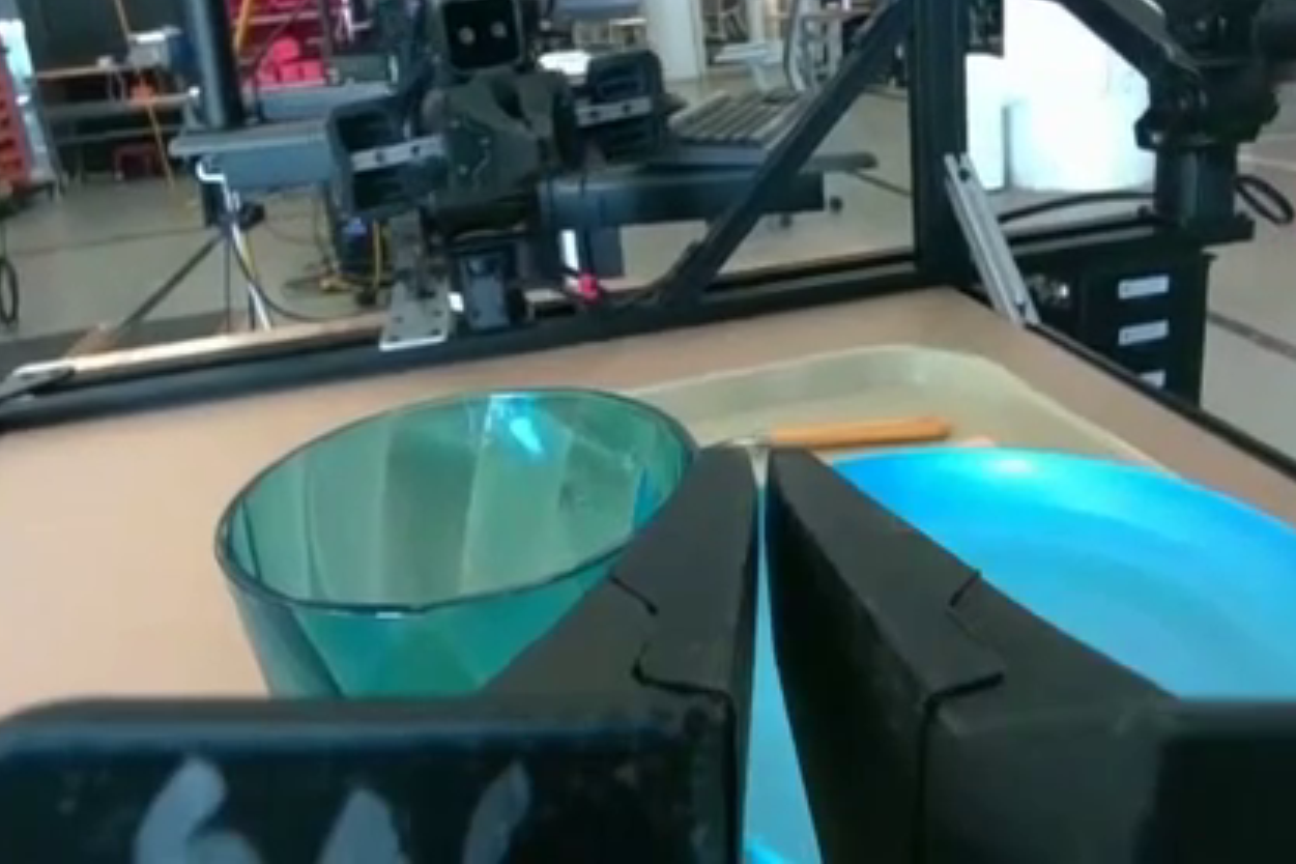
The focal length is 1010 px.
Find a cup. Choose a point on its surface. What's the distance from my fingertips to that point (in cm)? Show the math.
Where the fingertips would meet: pixel (761, 492), depth ≈ 11.0 cm
Cup: pixel (458, 533), depth ≈ 23.4 cm
Ahead = object depth - fingertip depth = 23.4 - 11.0 = 12.4 cm
Right of the fingertips ≈ -5.9 cm
Down from the fingertips ≈ 3.1 cm
Straight-line distance = √(ahead² + right² + down²) = √(12.4² + (-5.9)² + 3.1²) = 14.1 cm
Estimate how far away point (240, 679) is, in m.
0.427
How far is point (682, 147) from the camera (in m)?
1.137
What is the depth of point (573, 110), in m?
0.575
